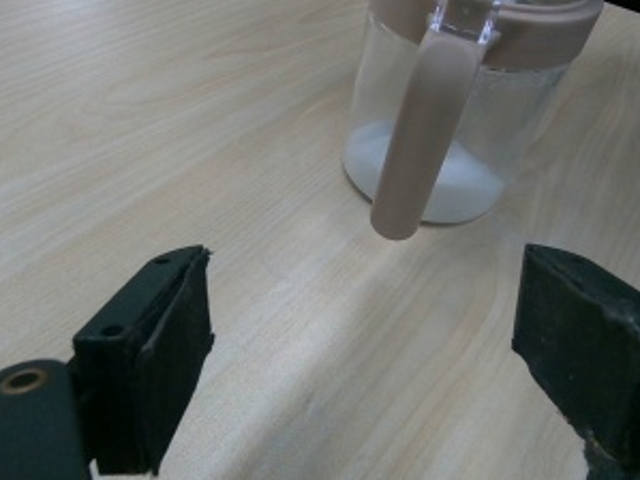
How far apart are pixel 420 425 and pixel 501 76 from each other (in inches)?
4.65

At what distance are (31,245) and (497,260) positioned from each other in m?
0.19

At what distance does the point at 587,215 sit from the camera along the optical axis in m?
0.23

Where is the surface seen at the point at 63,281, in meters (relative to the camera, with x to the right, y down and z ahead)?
(-0.092, 0.015, 0.168)

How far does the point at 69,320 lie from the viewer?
0.16 metres

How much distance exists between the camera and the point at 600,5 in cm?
15.0

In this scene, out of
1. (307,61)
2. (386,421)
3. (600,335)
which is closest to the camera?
(600,335)

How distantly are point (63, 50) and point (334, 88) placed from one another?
0.16 m

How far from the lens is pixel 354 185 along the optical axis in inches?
8.70

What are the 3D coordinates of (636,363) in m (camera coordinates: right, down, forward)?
(0.046, 0.018, 0.066)

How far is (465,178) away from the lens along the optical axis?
189 millimetres

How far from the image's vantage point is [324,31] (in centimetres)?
33.0

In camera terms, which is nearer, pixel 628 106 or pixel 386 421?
pixel 386 421

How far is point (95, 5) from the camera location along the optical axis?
0.31 meters

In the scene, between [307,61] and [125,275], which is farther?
[307,61]

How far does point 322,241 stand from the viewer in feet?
0.64
